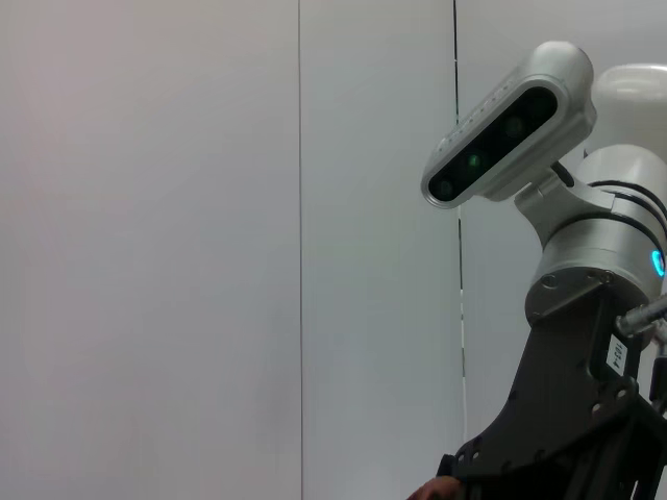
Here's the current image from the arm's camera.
Q1. How far is point column 369, row 210 from where the picture was taken? In meters, please. A rough figure will do.
A1. 0.79

Q2. Figure out the depth difference between point column 473, row 231 and the closer point column 162, row 220
In meters, please. A rough figure will do.
A2. 0.45

Q3. So which is further, point column 52, row 89 or point column 245, row 78?
A3. point column 245, row 78

Q4. Q: distance between point column 245, row 78 and point column 162, row 220? In meters, please. A rough figure will do.
A4. 0.18

Q5. Checking: how far is point column 350, row 57 from my camera right now? In meters, please. A rough figure will do.
A5. 0.78

Q6. Point column 237, row 40 — depth? In meters, please. A rough figure will do.
A6. 0.62

Q7. Length of the straight line joining point column 52, row 89 and point column 350, row 57? In meters, please. A rough figure will do.
A7. 0.40

